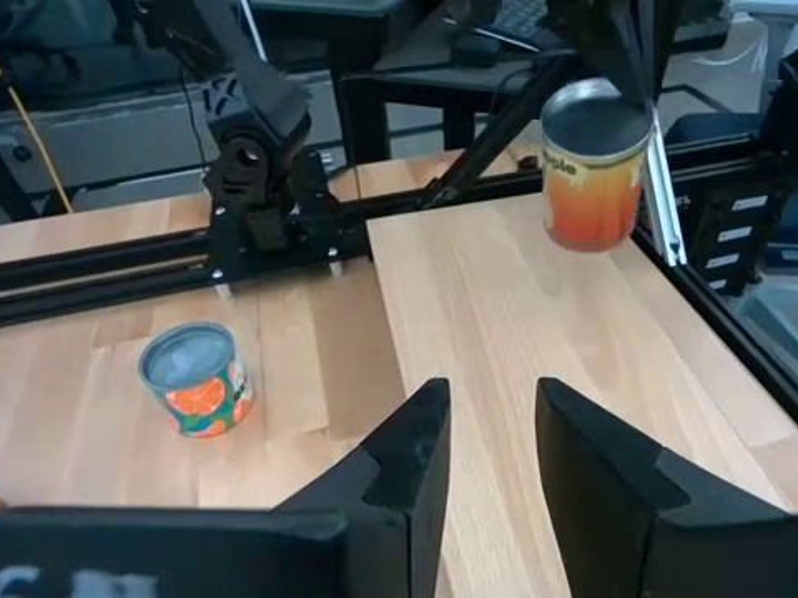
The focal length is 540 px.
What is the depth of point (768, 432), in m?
0.388
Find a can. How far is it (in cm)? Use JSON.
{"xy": [193, 374], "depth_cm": 36.7}
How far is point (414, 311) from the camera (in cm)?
41.9
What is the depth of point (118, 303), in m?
0.494
